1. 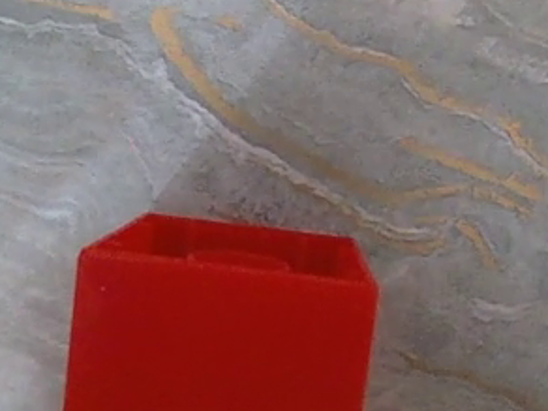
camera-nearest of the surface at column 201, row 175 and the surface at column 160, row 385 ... the surface at column 160, row 385
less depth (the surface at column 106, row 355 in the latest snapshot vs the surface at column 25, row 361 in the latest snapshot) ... the surface at column 106, row 355 in the latest snapshot
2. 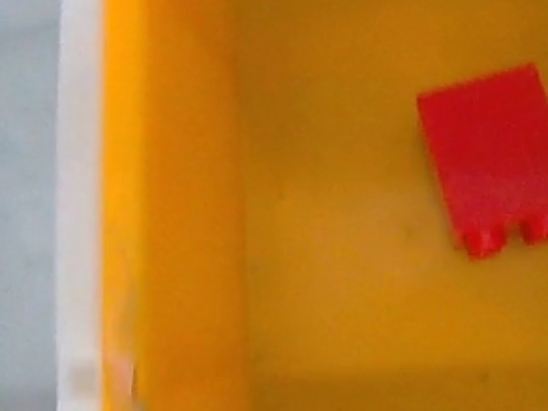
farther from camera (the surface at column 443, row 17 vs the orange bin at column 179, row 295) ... the surface at column 443, row 17
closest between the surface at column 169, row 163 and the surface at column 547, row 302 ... the surface at column 169, row 163
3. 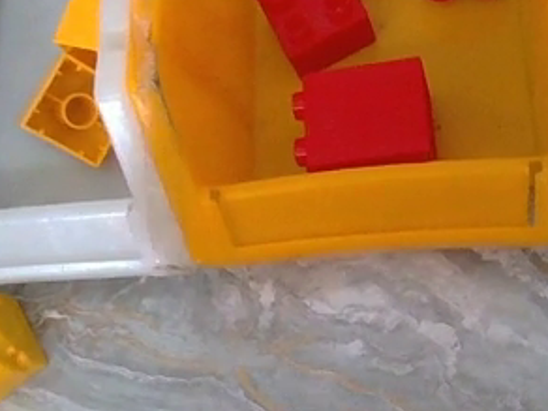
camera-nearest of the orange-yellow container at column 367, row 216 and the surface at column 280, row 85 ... the orange-yellow container at column 367, row 216
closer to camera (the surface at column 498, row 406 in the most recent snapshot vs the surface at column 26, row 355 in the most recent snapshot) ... the surface at column 498, row 406 in the most recent snapshot
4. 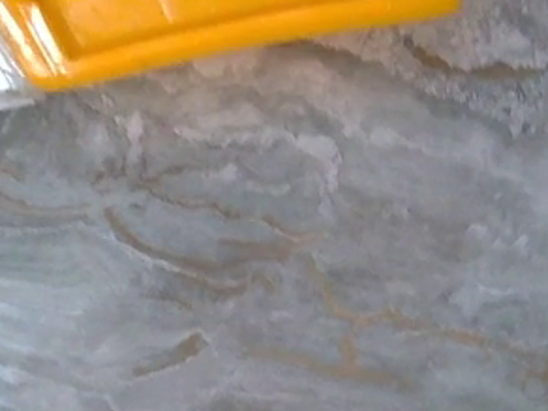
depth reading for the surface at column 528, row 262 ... 19 cm
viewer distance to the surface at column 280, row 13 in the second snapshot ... 23 cm
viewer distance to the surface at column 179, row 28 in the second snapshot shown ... 18 cm
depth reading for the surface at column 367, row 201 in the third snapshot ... 21 cm
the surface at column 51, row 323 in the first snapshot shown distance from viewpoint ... 11 cm
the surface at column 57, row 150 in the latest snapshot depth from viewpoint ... 24 cm
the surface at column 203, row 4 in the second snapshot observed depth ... 20 cm
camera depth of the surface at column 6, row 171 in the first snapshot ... 11 cm
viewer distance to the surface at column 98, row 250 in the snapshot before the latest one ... 24 cm
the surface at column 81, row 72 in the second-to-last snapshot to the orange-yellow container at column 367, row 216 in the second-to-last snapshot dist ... 13 cm
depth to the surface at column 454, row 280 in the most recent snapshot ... 19 cm
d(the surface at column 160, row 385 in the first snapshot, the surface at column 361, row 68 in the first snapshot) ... 5 cm
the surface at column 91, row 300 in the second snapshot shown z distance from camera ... 15 cm
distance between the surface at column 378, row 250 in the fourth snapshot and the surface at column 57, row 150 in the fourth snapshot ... 11 cm
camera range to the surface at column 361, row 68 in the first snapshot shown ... 10 cm
